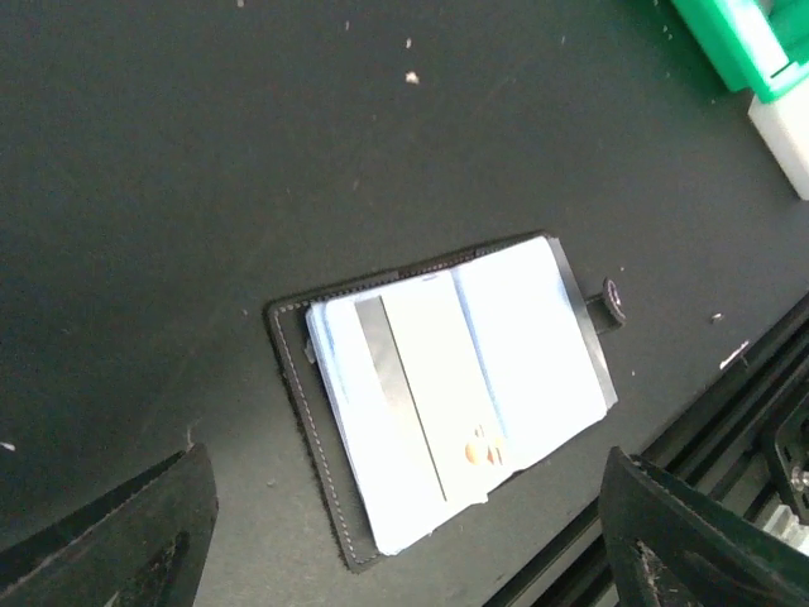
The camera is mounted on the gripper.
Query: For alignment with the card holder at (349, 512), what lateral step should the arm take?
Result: Left: 0.9 in.
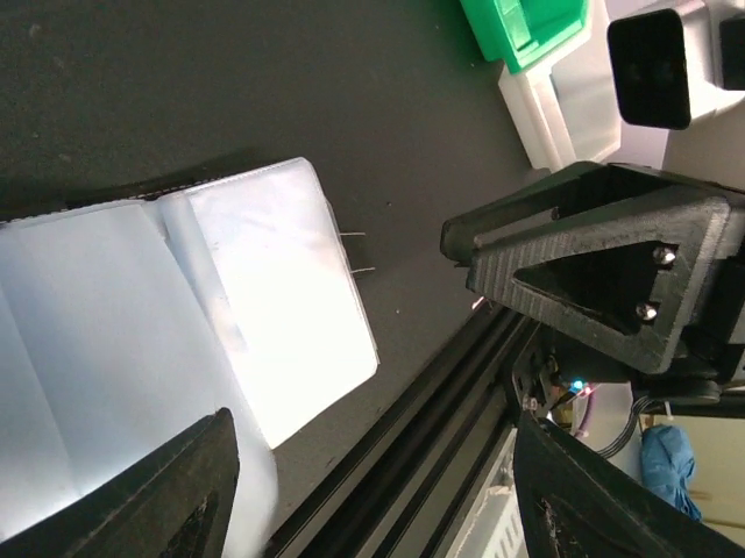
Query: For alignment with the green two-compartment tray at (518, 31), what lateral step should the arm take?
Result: Right: 4.3 in.
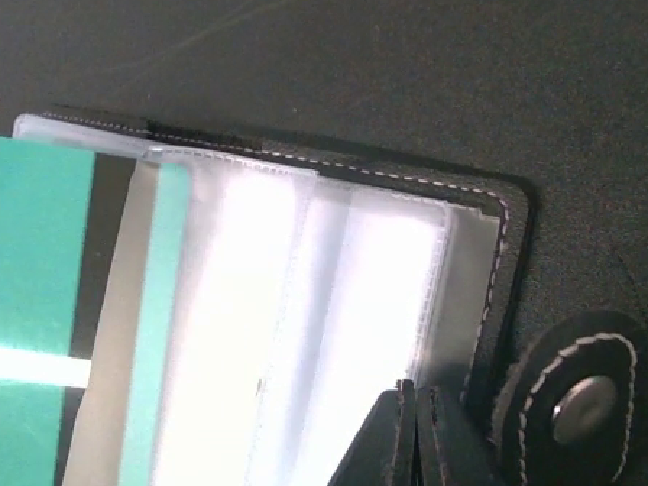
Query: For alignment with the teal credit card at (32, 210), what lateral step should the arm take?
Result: Left: 2.9 in.
